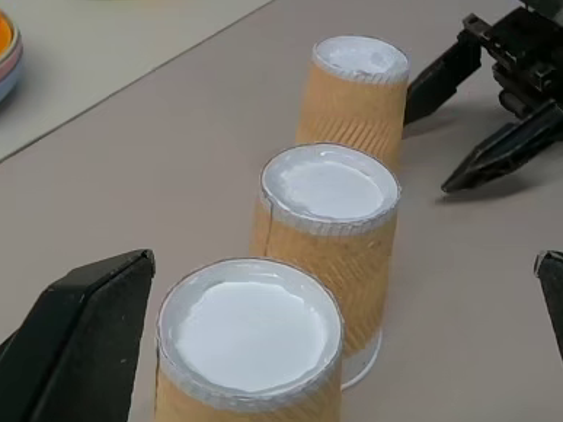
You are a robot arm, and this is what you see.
Q: Figure out whether the spot at [562, 342] or the spot at [112, 9] is nearer the camera.
A: the spot at [562, 342]
Q: From this vantage point, how far off is the spot at [217, 8]? A rough figure will do.
A: 56 cm
Q: For the log: distance between the spot at [112, 9] and the spot at [277, 44]? A rough figure will do.
A: 16 cm
Q: How far is the spot at [277, 44] from where the picture was taken? A rough figure will do.
A: 50 cm
Q: The spot at [339, 342] to the spot at [213, 9], how far? A rough figure will do.
A: 46 cm
Q: How far from the camera would you say the spot at [339, 342] is? A rough figure will do.
A: 16 cm
